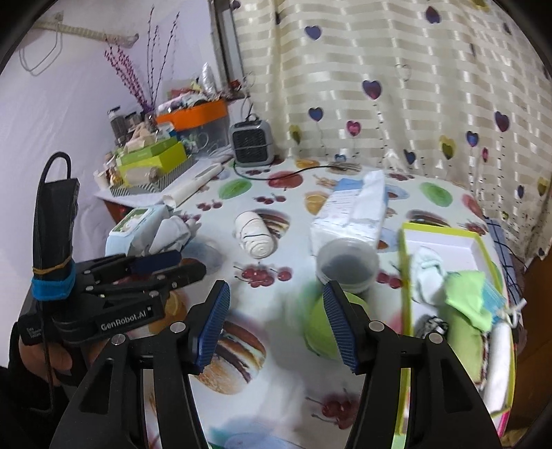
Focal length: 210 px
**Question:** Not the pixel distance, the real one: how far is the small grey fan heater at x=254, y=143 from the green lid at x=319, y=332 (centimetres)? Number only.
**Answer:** 51.6

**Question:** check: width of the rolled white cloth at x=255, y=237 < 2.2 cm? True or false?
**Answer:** false

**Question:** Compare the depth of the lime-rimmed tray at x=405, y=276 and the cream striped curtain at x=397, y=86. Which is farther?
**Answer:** cream striped curtain

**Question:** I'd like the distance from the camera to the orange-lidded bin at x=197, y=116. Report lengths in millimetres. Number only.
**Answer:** 653

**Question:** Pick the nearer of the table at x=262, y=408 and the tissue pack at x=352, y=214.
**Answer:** table

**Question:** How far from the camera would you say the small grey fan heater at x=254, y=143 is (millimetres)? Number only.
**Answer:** 549

